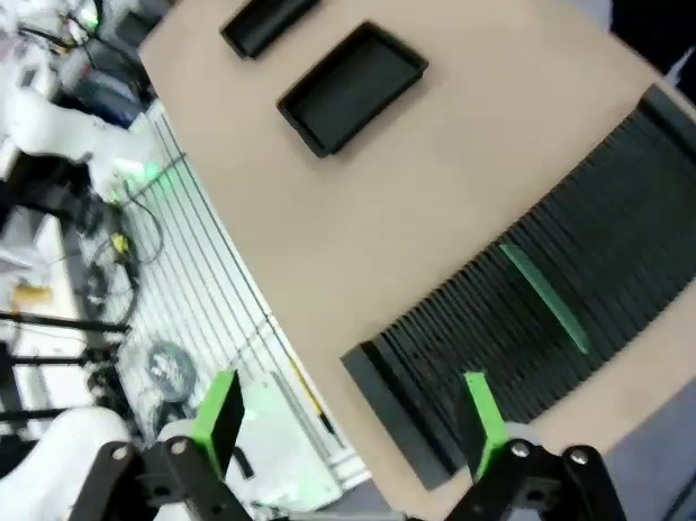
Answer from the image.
How far into the scene is the spot at (333, 58), counting from the camera? I need it in inches. Number only. -> 21.1
What's the camera's distance to the spot at (631, 147)? I need it in inches. Number only. -> 13.9
Where along the depth axis is the spot at (215, 111), counting from the camera? I need it in inches. Number only. -> 25.7
